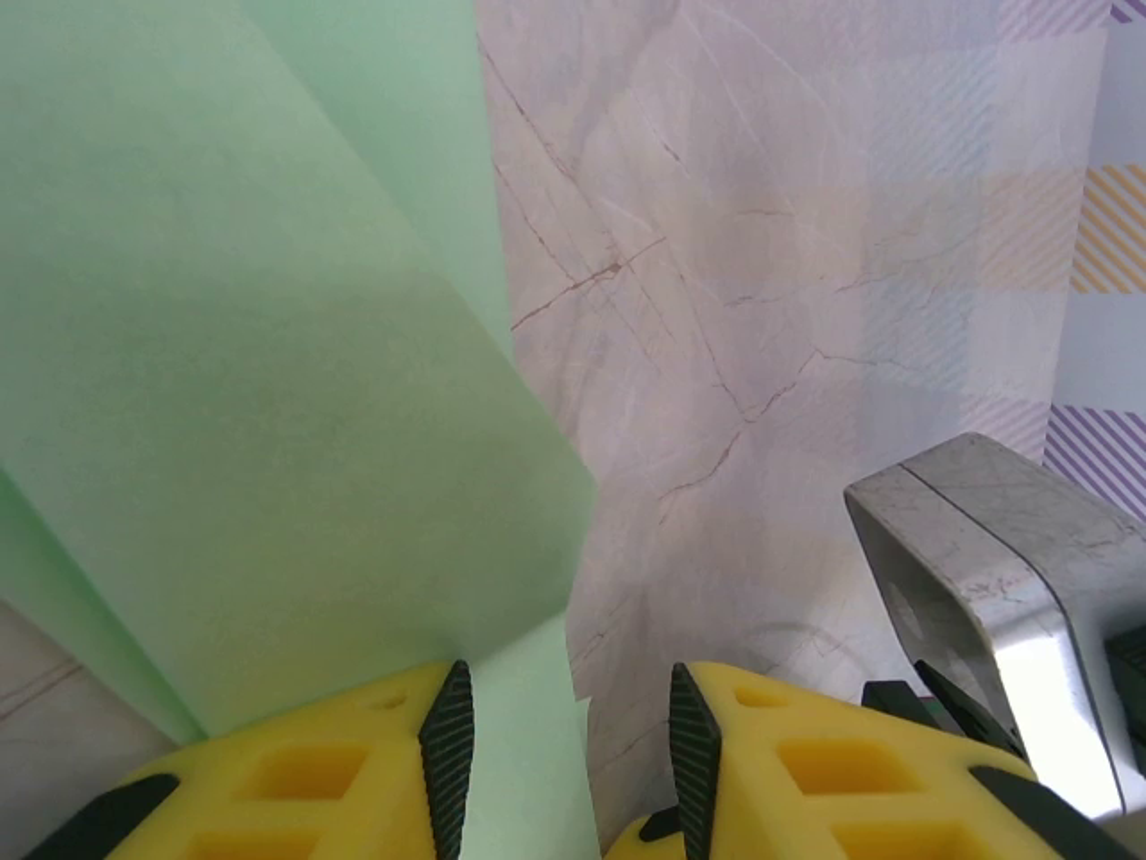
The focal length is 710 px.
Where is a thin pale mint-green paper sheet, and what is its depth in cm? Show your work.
Pixel: (260, 407)
Edges: (38, 512), (417, 241)
Apparent size = √((417 - 38)² + (512 - 241)²) = 466 px
Real size ≈ 4.4 cm
Depth = focal length × real size / apparent size = 710 × 4.4 / 466 = 6.7 cm
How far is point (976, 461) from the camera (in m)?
0.104
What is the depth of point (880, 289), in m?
0.199
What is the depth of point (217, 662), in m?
0.070
